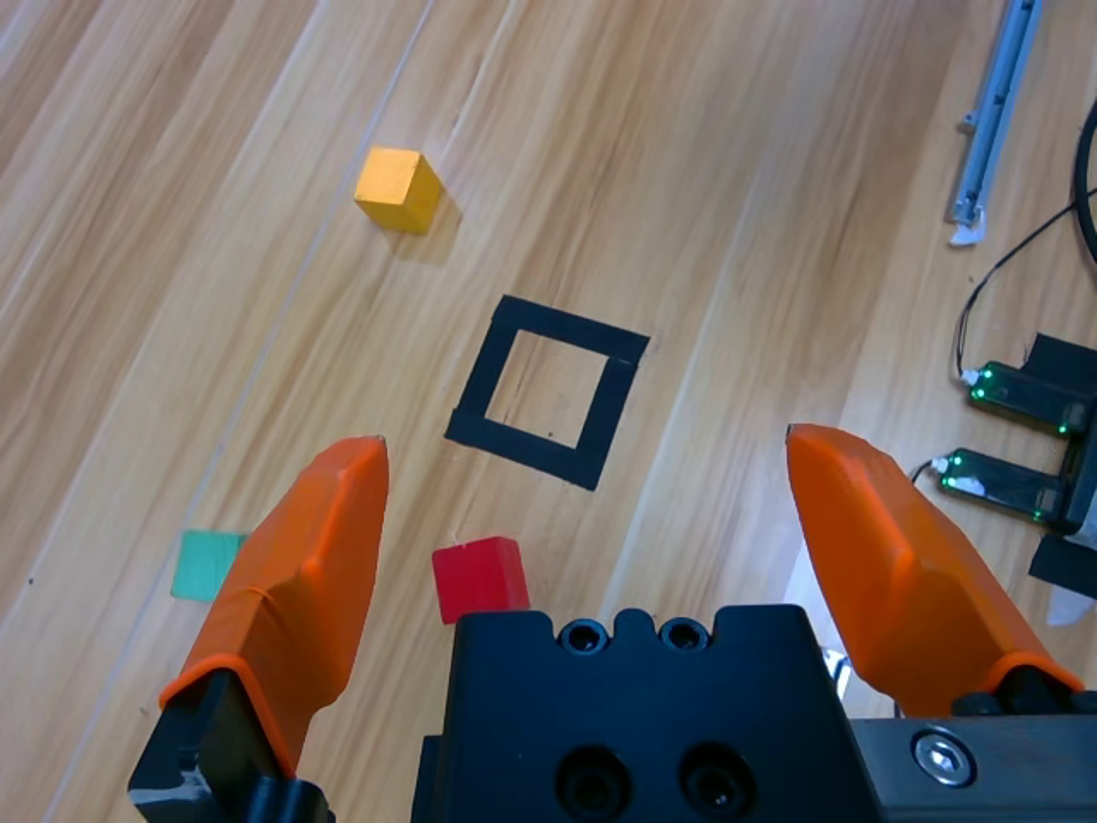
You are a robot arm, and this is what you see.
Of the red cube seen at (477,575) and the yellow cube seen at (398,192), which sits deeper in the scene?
The yellow cube.

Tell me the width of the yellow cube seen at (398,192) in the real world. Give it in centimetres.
Roughly 5.3 cm.

